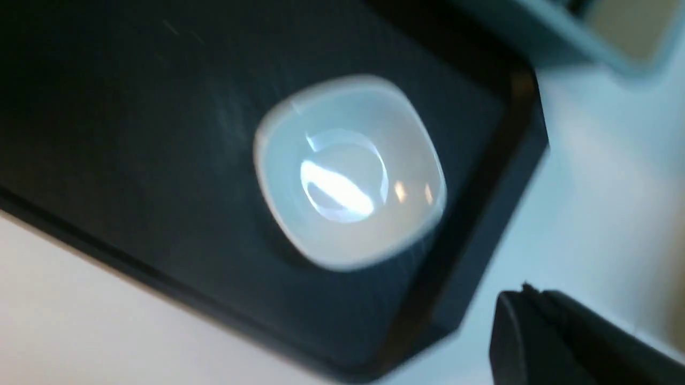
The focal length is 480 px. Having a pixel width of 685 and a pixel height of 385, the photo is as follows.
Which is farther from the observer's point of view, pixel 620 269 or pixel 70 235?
pixel 620 269

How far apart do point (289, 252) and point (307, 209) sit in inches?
1.30

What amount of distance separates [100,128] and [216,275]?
0.119 m

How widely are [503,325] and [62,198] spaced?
28.1cm

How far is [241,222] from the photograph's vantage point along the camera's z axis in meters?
0.333

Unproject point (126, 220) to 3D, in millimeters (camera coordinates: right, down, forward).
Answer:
(-137, 14, 309)

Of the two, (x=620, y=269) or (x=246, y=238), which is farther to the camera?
(x=620, y=269)

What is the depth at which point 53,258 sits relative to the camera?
0.969ft

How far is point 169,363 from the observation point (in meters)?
0.313

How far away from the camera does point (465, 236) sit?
0.367 meters

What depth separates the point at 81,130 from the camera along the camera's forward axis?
1.003 ft

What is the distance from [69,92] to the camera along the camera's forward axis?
305 mm

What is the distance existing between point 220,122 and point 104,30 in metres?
0.092

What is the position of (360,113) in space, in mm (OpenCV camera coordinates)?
(14, -64, 369)

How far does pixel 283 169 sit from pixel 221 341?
12.5cm

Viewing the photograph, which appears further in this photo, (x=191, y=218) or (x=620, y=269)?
(x=620, y=269)

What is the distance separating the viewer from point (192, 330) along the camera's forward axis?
0.319m

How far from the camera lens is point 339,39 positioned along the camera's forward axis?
0.371m

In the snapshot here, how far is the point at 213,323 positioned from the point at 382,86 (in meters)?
0.214

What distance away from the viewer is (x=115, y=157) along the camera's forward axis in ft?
1.020

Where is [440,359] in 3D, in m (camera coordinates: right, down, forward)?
(0.076, 0.127, 0.381)
